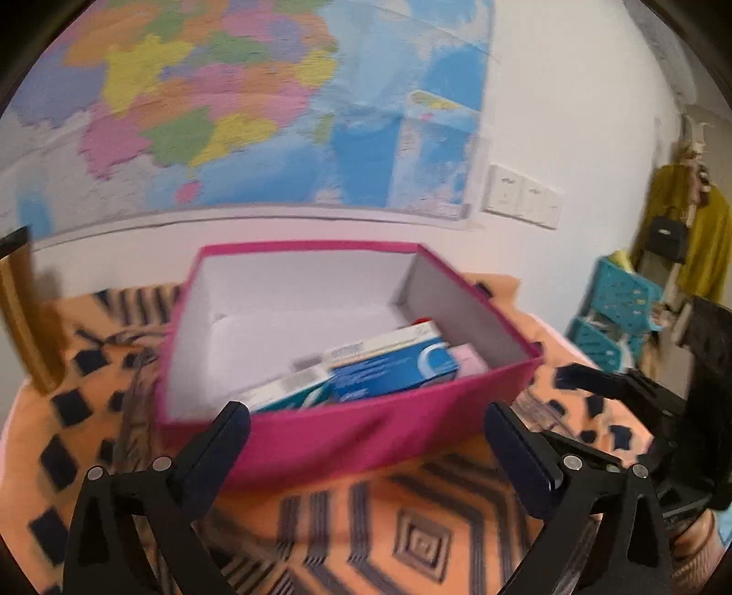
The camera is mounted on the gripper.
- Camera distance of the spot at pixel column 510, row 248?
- 499 mm.
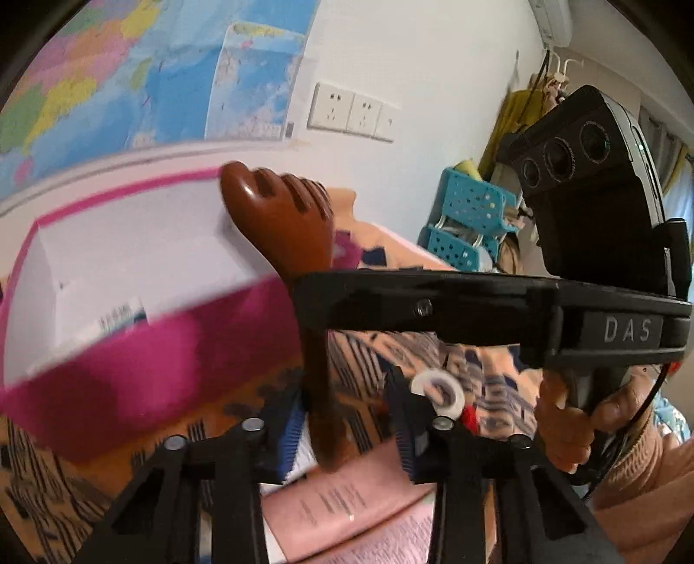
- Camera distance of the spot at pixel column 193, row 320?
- 124 mm.
